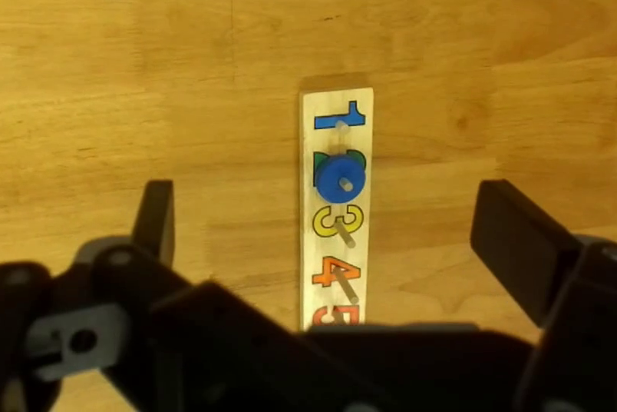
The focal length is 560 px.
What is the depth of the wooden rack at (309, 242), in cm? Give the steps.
Real size ≈ 5.7 cm
Edge pixels: (300, 208), (370, 208)
Size in the image = 370 - 300 = 70 px
Depth = focal length × real size / size in the image = 560 × 5.7 / 70 = 45.6 cm
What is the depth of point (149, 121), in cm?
40.5
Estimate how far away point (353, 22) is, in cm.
40.9
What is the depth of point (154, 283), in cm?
10.5
